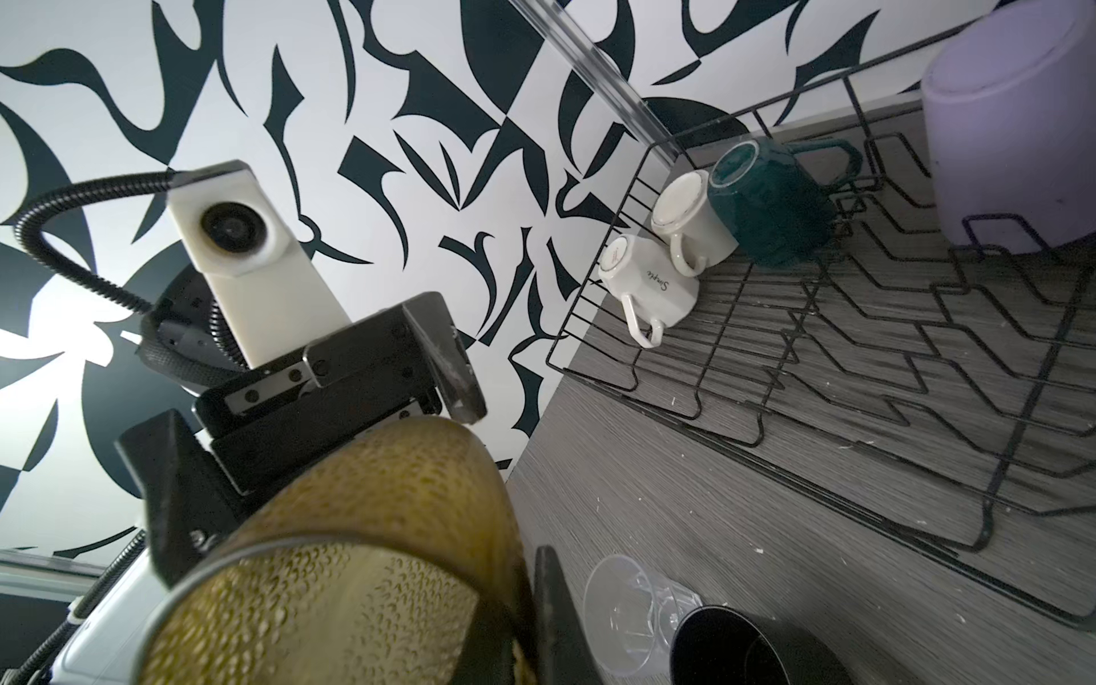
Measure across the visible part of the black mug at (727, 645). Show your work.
Physical span ≈ 11.0 cm
Opposite edges: (671, 645), (824, 645)
Span in the image = 824 − 671 = 153 px
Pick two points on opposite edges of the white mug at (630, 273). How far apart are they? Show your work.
Physical span ≈ 12.2 cm
Opposite edges: (605, 248), (677, 322)
Span in the image = √((677 − 605)² + (322 − 248)²) = 103 px
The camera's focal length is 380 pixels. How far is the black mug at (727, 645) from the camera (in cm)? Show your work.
Depth = focal length × physical span ÷ span in the image = 380 × 11.0 ÷ 153 = 27.3 cm
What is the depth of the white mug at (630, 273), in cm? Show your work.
Depth = focal length × physical span ÷ span in the image = 380 × 12.2 ÷ 103 = 45.0 cm
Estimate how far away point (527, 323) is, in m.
0.70
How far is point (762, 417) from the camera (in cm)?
38.0
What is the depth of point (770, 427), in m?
0.37
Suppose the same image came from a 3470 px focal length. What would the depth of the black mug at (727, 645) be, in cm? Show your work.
Depth = focal length × physical span ÷ span in the image = 3470 × 11.0 ÷ 153 = 249.5 cm
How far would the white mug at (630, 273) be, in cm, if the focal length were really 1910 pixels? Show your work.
Depth = focal length × physical span ÷ span in the image = 1910 × 12.2 ÷ 103 = 226.2 cm
